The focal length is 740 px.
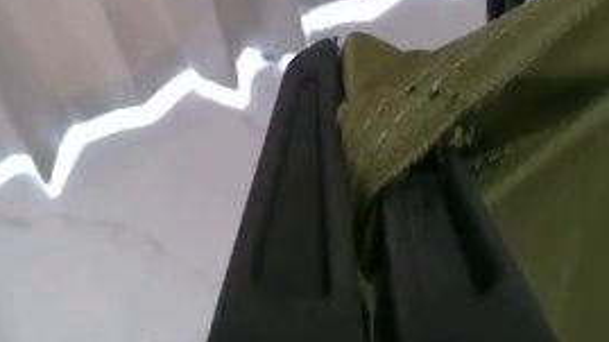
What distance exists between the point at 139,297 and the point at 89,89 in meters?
0.43

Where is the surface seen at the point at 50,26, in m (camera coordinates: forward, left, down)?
(1.309, 0.459, -0.262)

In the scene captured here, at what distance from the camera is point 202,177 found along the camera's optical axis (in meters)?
1.41

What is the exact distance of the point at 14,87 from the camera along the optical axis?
4.318ft

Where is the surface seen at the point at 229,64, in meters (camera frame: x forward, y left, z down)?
(1.509, 0.153, -0.219)

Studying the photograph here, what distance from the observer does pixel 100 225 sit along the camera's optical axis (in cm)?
136.5

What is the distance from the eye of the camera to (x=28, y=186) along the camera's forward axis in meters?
1.43

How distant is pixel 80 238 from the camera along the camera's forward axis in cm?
135.2

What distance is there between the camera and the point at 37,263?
1.33 m

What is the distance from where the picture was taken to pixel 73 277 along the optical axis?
1.30 m

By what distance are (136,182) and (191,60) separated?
27.5 cm

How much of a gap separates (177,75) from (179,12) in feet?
0.51

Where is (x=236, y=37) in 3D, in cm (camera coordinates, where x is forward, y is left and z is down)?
(149.9, 13.8, -27.4)

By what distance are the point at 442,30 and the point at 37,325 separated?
39.31 inches

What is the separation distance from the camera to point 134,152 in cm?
146.5

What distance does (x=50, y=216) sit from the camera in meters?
1.39
